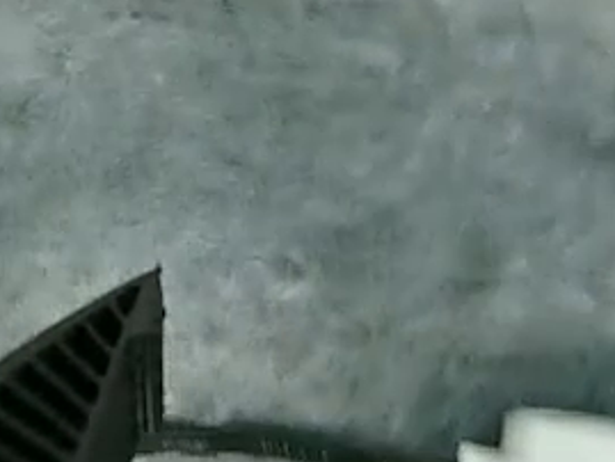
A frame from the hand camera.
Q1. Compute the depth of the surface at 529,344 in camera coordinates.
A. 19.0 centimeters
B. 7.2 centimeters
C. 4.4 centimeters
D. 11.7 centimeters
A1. A

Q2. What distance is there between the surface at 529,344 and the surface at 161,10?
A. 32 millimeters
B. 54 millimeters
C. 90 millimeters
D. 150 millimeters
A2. C

